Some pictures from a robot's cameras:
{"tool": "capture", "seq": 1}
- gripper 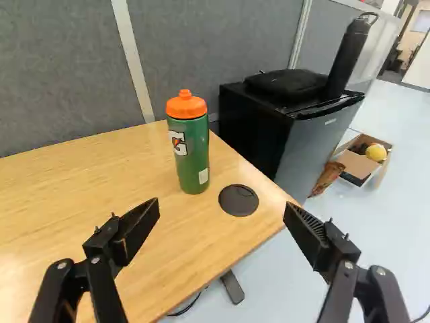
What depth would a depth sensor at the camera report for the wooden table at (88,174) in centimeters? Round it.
~41 cm
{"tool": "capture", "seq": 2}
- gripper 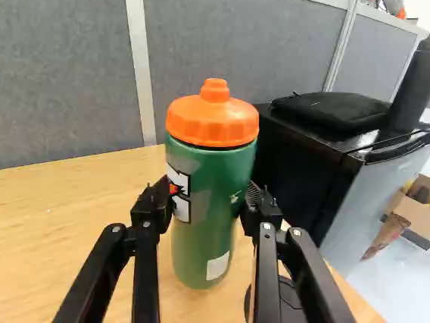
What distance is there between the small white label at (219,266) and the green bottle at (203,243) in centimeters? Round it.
~5 cm
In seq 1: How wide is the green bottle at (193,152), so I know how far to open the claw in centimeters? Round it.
~7 cm
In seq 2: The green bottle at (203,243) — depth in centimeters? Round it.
~15 cm
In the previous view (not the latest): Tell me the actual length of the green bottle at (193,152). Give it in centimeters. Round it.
~21 cm
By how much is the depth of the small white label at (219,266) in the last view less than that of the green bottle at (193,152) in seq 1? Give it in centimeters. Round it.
12 cm
